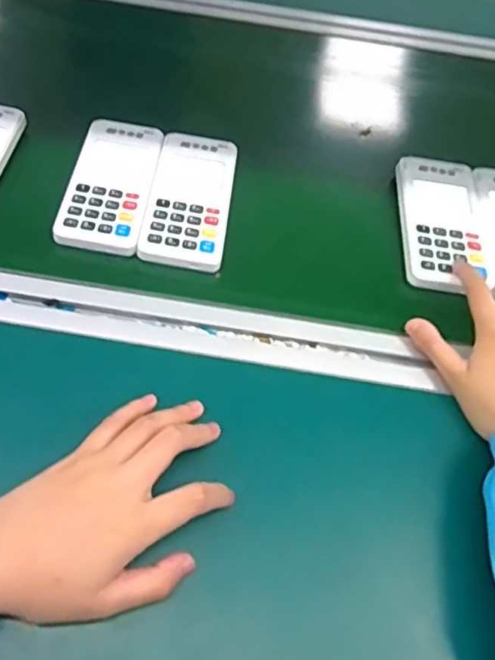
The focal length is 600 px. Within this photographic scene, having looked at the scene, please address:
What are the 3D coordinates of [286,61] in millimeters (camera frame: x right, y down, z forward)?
(46, -313, 649)

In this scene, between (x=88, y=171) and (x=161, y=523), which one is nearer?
(x=161, y=523)

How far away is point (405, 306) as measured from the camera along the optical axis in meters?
0.50

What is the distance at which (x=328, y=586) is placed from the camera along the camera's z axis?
0.42 m

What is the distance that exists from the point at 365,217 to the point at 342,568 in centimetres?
28.2

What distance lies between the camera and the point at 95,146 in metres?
0.51

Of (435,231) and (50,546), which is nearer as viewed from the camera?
(50,546)

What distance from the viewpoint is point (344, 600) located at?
41.7cm

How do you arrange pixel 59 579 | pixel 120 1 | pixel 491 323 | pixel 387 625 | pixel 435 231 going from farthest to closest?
pixel 120 1 → pixel 435 231 → pixel 491 323 → pixel 387 625 → pixel 59 579

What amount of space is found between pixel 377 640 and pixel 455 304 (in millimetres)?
238

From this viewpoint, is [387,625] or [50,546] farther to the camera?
[387,625]

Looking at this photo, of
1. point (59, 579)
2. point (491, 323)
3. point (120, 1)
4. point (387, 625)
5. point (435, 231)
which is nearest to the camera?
point (59, 579)

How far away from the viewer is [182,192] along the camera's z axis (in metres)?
0.50

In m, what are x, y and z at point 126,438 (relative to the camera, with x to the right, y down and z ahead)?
(-0.076, 0.063, 0.383)

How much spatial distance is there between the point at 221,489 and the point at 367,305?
19.9cm

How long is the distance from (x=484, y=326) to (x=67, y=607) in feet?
1.07

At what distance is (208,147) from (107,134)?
0.308 feet

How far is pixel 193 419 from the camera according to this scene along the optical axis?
16.43 inches

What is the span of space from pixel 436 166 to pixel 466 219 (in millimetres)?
64

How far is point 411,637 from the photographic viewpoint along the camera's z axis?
1.333ft

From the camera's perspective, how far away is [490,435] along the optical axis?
0.44 meters

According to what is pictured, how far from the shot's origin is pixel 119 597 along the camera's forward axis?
0.35 metres

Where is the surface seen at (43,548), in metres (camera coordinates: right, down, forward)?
(-0.110, 0.111, 0.339)
